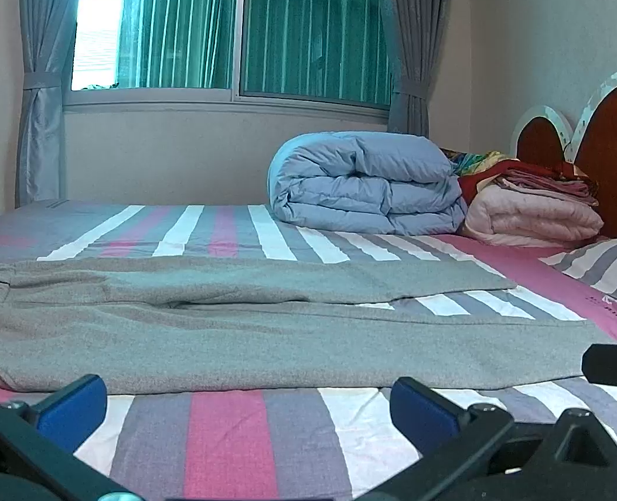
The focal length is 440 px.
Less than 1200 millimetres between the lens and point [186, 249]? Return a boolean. True
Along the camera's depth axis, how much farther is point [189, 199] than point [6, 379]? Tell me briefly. I'd say 1586 millimetres.
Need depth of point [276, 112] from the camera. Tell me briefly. 1912 millimetres.
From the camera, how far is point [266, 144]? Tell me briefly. 1911 millimetres from the camera.
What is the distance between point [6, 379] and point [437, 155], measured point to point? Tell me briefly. 1118 millimetres
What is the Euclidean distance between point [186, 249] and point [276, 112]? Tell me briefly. Roughly 1302 millimetres in a straight line.
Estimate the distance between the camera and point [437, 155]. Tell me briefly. Estimated at 1142 millimetres.
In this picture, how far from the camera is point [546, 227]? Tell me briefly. Close to 1157 millimetres.
